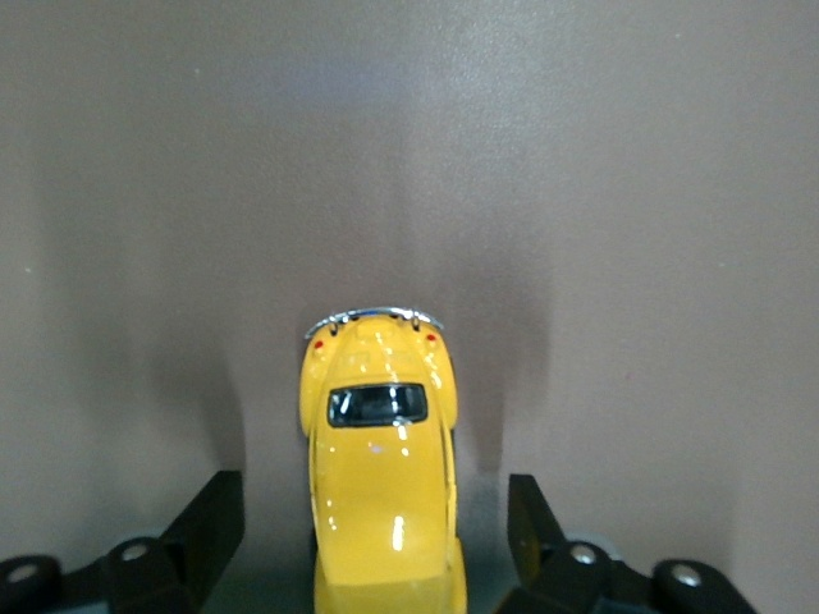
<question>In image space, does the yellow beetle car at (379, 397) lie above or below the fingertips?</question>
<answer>above</answer>
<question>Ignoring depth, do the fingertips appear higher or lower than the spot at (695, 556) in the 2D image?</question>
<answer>higher</answer>
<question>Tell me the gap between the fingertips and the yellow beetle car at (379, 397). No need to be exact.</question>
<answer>roughly 57 mm</answer>
